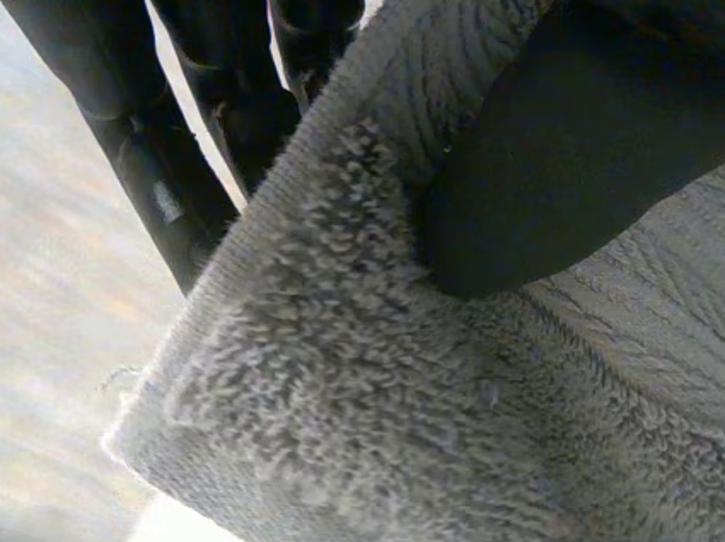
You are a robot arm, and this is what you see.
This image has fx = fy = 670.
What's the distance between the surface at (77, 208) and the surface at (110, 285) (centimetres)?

Best guess: 7.7 centimetres.

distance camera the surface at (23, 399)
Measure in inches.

Close to 25.5 inches.

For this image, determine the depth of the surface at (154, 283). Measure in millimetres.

Roughly 680 millimetres.

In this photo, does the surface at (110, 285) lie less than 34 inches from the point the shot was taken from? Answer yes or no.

Yes.

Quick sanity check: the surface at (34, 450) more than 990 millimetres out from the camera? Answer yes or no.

No.

